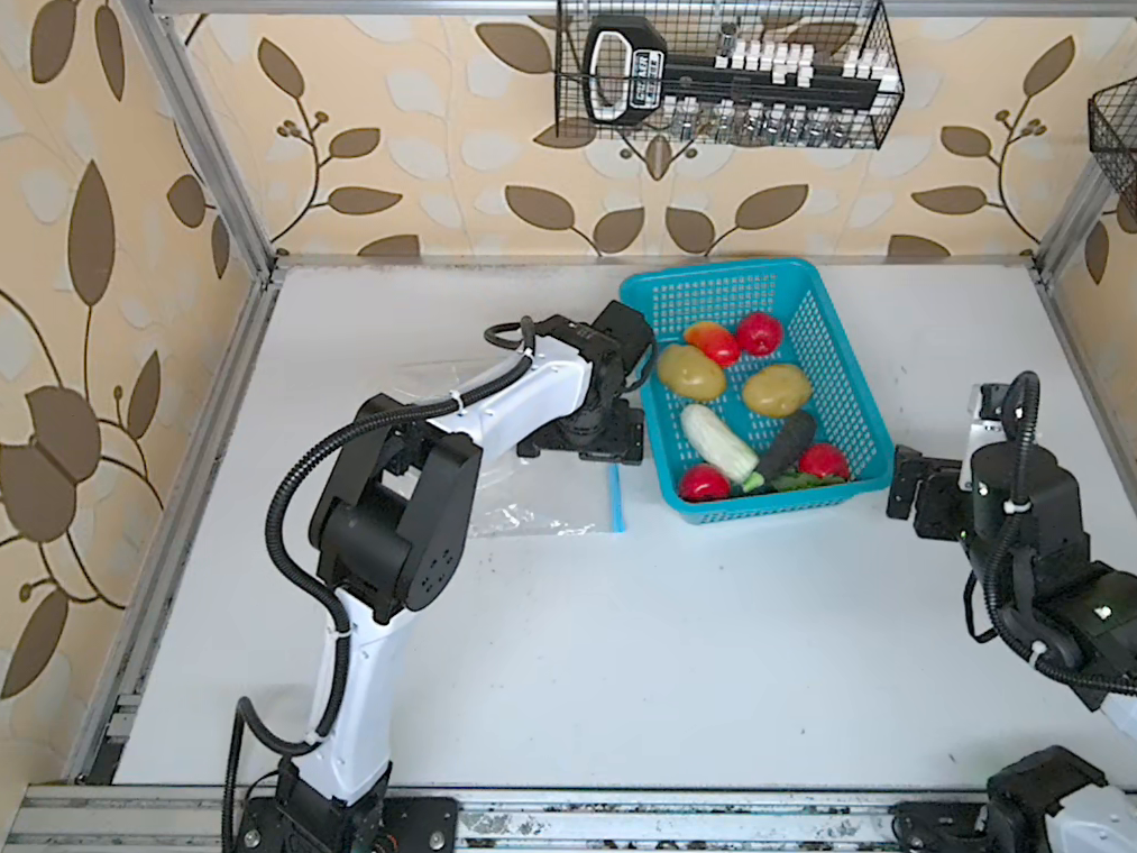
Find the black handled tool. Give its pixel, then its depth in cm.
(630, 71), 84.7 cm
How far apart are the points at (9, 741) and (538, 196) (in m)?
0.84
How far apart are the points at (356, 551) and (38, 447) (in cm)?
43.8
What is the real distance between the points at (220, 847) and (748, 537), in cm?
59.2
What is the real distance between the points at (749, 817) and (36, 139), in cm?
93.0
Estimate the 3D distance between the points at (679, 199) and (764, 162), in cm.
12.9
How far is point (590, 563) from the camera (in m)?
0.93
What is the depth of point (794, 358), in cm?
109.5
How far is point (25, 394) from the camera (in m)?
0.78
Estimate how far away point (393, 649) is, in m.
0.61
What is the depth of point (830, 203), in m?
1.18
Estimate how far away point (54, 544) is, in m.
0.82
